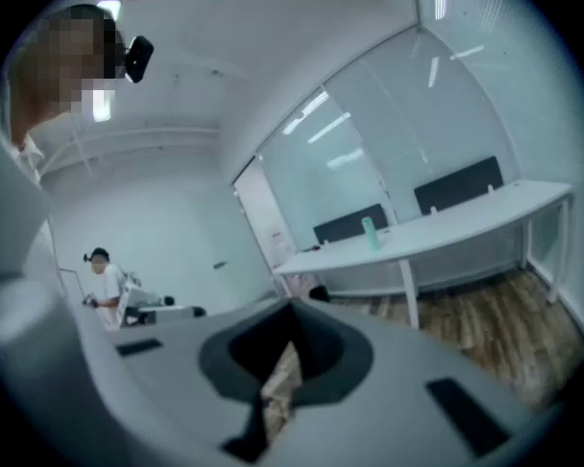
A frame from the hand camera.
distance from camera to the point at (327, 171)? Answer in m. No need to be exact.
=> 1.43 m
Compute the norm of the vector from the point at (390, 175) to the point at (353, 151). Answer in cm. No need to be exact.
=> 41 cm
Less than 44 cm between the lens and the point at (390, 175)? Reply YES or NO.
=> NO
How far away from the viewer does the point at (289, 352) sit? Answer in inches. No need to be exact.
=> 48 in
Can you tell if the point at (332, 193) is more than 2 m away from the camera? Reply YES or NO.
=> NO
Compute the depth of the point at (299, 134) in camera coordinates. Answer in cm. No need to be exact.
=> 149 cm
